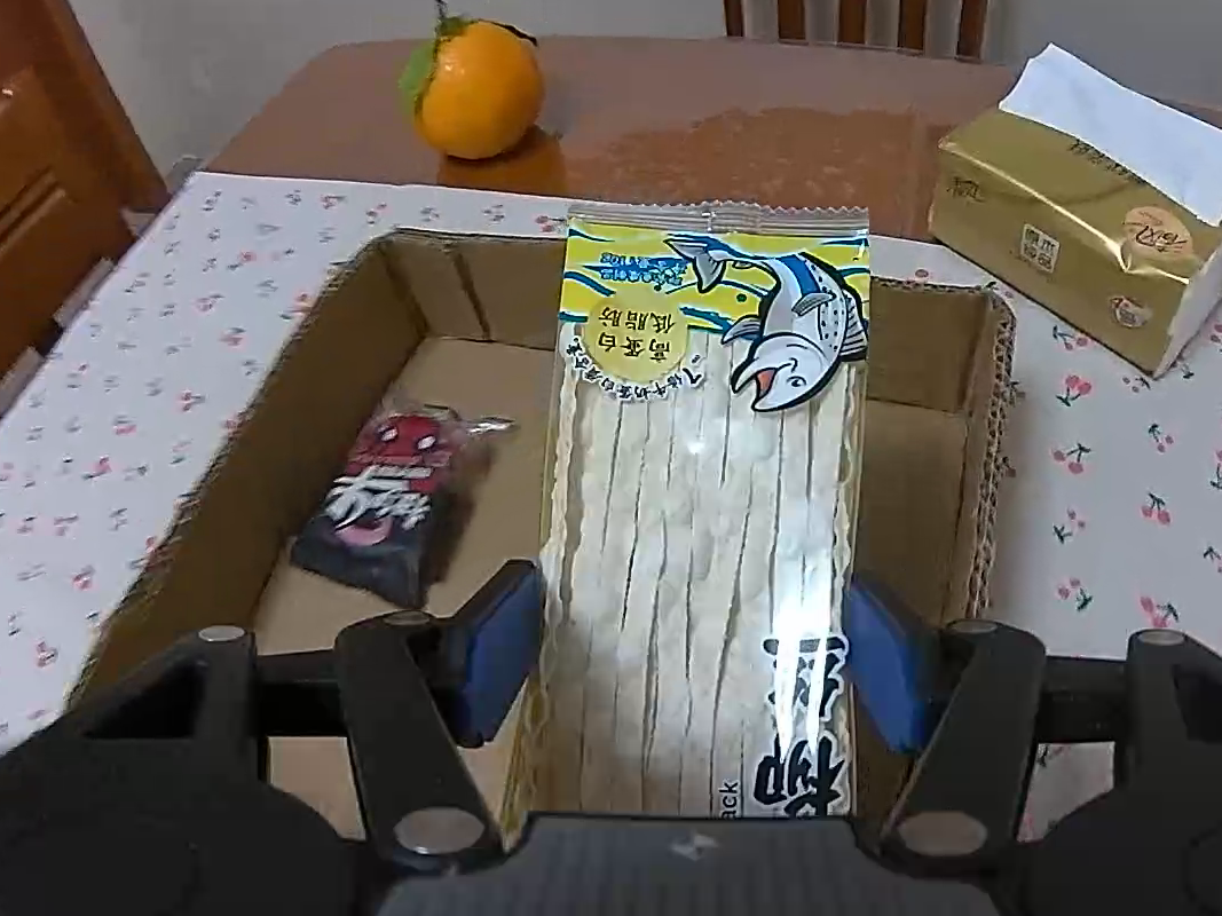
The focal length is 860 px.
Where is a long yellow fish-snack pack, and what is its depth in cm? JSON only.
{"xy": [712, 427], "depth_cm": 14.7}
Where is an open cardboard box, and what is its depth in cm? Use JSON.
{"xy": [967, 358], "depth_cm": 29.8}
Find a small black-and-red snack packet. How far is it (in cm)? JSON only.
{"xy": [403, 490], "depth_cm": 29.7}
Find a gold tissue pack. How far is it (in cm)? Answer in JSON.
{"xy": [1090, 244], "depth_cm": 31.4}
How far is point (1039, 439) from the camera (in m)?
0.320
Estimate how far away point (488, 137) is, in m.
0.455
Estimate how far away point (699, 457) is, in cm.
14.5
